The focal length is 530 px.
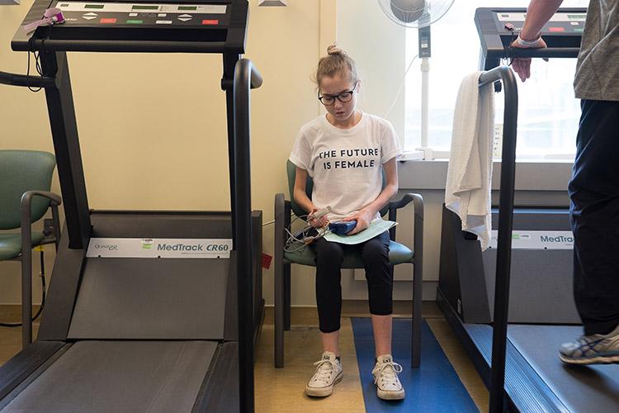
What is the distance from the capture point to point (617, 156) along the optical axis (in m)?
1.46

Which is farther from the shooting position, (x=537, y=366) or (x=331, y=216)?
(x=331, y=216)

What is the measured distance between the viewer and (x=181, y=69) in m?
2.49

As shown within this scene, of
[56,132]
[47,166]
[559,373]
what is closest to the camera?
[559,373]

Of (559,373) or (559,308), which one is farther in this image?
(559,308)

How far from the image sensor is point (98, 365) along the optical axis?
174 cm

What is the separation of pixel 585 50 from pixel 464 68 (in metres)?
1.27

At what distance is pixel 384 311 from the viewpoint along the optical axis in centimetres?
191

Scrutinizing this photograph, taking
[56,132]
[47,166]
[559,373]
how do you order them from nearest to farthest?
[559,373] < [56,132] < [47,166]

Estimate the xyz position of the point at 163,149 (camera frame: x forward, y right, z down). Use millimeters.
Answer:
(2541, -700, -276)

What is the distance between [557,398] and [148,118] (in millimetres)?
2030

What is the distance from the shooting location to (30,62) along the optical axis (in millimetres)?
2467

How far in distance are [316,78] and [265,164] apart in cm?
59

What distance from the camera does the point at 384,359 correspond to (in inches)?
75.0

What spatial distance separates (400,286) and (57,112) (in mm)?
1728

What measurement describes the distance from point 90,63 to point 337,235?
1.46 metres

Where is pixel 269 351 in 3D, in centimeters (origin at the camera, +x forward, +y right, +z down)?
(229, -17, 63)

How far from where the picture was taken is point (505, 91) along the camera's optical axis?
142 cm

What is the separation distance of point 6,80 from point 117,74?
2.71 ft

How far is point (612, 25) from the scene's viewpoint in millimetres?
1408

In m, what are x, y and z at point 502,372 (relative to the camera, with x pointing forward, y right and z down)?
(1.41, 0.51, 0.44)

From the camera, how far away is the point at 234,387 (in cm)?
164

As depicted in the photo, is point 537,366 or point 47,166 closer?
point 537,366
